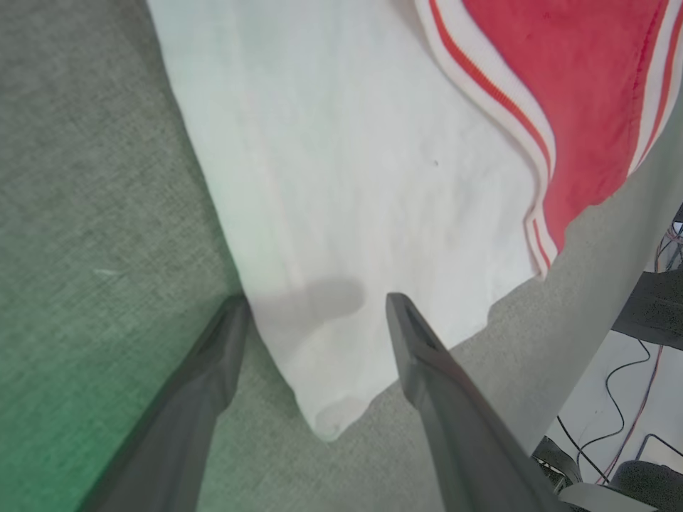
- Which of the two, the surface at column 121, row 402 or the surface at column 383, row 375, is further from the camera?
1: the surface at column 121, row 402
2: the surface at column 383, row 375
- 2
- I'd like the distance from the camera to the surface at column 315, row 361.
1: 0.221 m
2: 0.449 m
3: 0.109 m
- 3
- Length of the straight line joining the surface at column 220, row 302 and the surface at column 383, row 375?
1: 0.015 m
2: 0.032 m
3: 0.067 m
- 3
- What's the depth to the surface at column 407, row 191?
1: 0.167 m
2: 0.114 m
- 2
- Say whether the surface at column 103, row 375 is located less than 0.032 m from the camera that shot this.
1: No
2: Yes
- 1
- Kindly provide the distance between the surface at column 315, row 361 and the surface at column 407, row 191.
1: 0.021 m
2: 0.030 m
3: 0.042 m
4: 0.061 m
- 4
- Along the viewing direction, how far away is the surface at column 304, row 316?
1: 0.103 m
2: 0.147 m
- 1
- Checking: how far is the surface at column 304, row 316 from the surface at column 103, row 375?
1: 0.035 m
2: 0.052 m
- 2
